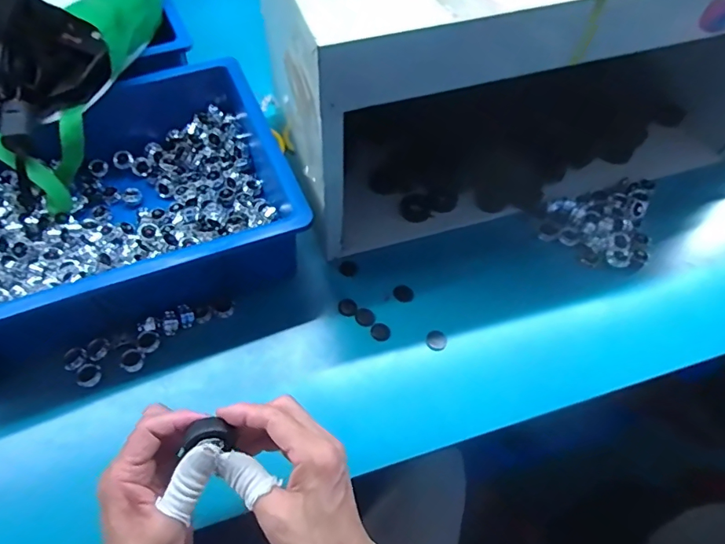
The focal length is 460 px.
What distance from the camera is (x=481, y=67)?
398mm

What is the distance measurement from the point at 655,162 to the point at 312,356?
1.755ft

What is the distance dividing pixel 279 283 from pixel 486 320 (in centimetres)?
24.4

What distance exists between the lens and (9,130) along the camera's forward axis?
0.469 m

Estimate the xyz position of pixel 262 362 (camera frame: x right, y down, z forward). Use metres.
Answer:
(-0.109, 0.097, 0.486)

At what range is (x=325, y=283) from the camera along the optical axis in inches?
22.18

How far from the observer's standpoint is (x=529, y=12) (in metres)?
0.374

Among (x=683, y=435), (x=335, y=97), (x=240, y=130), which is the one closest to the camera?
(x=335, y=97)

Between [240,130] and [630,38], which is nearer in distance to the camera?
[630,38]

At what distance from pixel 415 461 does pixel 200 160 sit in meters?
0.511

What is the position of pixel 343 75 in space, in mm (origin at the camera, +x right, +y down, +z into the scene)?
(-16, -153, 357)

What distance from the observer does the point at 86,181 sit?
1.880 ft

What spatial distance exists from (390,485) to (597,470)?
0.550 m

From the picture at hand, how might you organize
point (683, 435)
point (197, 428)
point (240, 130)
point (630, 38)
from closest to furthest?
point (197, 428) < point (630, 38) < point (240, 130) < point (683, 435)

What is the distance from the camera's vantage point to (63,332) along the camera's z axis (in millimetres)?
429

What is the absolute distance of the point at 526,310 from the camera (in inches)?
21.22

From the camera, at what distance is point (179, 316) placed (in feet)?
1.584

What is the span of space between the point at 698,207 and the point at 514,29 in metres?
0.432

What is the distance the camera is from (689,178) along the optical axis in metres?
0.658

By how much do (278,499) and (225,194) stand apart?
399 mm

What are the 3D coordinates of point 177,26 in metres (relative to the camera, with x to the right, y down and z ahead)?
(-0.268, -0.354, 0.637)

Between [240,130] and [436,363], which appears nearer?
[436,363]

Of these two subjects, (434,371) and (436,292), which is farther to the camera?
(436,292)
